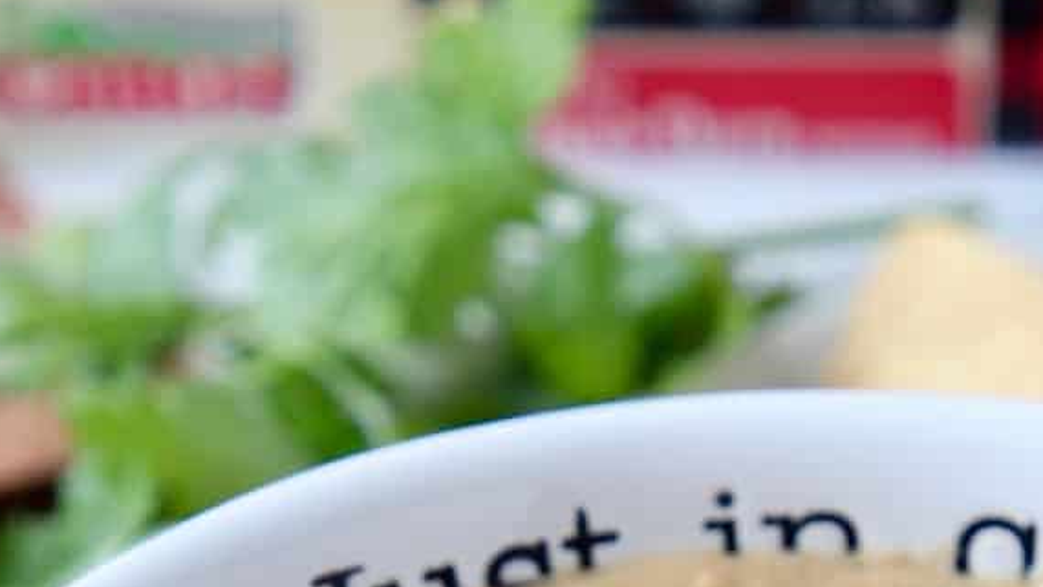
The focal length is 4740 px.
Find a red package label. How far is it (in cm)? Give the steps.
Position in the image: (774, 99)
Edge pixels: (568, 99), (985, 99)
Size in the image = 985 − 568 = 417 px
True size ≈ 7.2 cm
Depth = focal length × true size ÷ size in the image = 4740 × 7.2 ÷ 417 = 81.8 cm
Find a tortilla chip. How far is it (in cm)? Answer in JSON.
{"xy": [994, 326], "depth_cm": 60.6}
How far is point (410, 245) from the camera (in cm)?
61.7
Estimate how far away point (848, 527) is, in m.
0.482
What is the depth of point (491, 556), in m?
0.476
